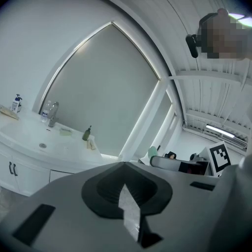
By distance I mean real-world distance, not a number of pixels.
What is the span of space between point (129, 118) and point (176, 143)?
3.131 metres

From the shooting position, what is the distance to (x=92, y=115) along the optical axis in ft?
3.320

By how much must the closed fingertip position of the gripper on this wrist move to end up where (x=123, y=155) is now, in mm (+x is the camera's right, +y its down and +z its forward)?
(-52, 564, 1363)

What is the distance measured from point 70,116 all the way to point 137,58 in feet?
4.908

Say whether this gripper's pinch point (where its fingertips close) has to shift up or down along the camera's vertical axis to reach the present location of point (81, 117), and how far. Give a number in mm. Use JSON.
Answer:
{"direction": "up", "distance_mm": 173}

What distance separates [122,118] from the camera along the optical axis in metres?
1.317

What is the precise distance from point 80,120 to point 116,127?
1.977 feet

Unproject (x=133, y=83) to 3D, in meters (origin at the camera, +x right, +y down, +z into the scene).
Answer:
(0.136, -0.758, 1.211)

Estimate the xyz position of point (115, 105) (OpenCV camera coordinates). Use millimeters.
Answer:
(-170, -330, 1163)

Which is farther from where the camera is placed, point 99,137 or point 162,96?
point 162,96

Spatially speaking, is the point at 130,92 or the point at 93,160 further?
the point at 130,92

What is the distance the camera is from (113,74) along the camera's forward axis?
980 millimetres

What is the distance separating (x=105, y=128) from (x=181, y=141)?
3630 millimetres

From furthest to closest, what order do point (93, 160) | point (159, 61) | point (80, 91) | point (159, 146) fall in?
point (159, 146) → point (159, 61) → point (80, 91) → point (93, 160)

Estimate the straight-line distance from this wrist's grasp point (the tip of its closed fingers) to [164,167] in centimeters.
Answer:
8.0

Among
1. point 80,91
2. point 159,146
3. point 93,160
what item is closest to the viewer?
point 93,160

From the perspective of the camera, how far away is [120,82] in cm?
108.3

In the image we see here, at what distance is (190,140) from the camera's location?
285.0cm

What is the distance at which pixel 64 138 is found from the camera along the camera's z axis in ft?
1.965

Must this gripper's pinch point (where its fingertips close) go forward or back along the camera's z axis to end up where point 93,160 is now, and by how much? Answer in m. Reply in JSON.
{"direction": "forward", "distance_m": 0.464}

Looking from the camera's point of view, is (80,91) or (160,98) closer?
(80,91)

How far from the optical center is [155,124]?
1.890 metres

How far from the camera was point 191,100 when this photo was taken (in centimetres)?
182.6

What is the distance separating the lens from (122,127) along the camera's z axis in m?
1.375

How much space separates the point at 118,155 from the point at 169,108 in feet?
6.681

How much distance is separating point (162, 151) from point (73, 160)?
8.976 ft

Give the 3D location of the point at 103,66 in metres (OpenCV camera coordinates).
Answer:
(-0.315, -0.840, 0.860)
